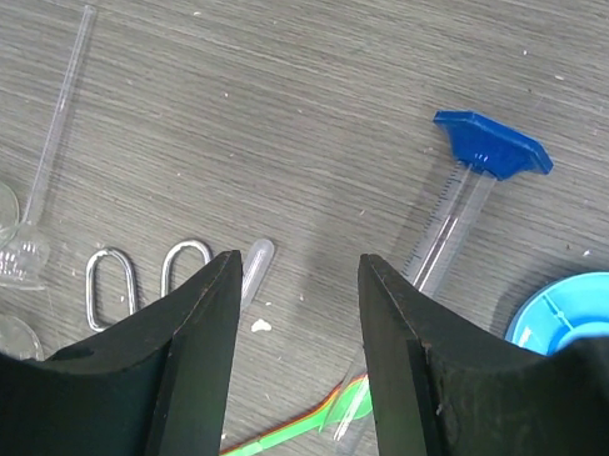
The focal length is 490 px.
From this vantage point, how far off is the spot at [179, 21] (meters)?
0.28 m
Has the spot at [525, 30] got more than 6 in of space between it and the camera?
yep
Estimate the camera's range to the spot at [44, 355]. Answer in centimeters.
29 cm
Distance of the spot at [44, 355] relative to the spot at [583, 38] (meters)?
0.35 m
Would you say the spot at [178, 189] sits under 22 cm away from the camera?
nope
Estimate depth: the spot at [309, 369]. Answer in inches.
10 in
